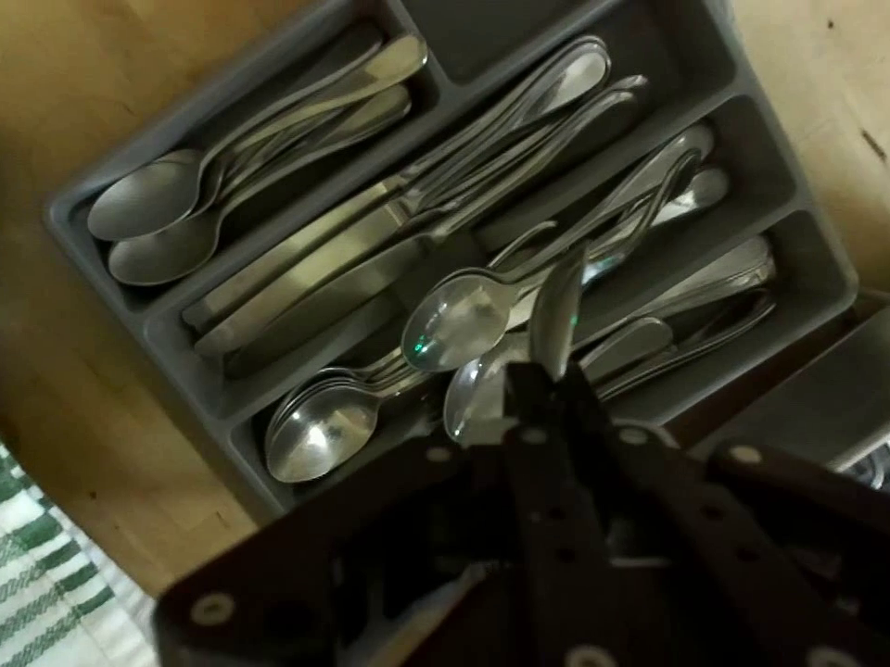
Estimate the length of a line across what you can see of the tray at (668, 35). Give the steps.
Physical size ~ 30.7 cm
Edge pixels: (161, 377), (756, 80)
Apparent size = sqrt((756 - 161)**2 + (377 - 80)**2) = 665 px
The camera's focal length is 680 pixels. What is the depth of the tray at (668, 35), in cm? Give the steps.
Distance from the camera = focal length * physical size / apparent size = 680 * 30.7 / 665 = 31.4 cm
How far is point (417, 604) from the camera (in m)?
0.117
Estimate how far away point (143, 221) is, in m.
0.319
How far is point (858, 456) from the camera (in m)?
0.265
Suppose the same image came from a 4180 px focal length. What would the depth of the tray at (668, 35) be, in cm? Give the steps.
Distance from the camera = focal length * physical size / apparent size = 4180 * 30.7 / 665 = 193.0 cm
